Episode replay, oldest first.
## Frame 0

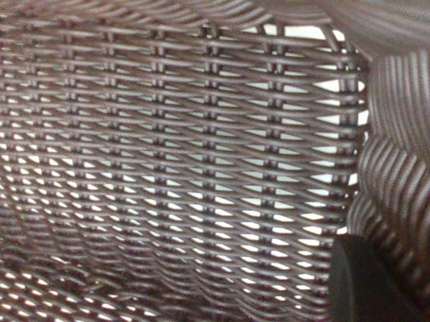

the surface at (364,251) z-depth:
11.2 cm
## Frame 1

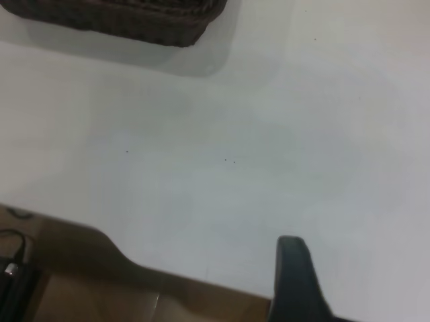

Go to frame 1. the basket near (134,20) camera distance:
41.9 cm
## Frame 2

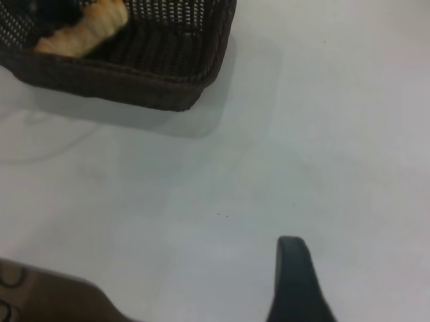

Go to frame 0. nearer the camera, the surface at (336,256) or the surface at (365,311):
the surface at (365,311)
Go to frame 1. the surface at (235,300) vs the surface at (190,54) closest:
the surface at (235,300)
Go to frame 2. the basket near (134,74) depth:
43.4 cm
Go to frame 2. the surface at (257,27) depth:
60.4 cm
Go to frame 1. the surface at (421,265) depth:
40.5 cm
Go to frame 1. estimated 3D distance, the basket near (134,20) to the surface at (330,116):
23.4 cm
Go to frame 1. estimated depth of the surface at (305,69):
47.7 cm
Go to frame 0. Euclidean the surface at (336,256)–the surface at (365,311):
2.9 cm
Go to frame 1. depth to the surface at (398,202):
42.6 cm
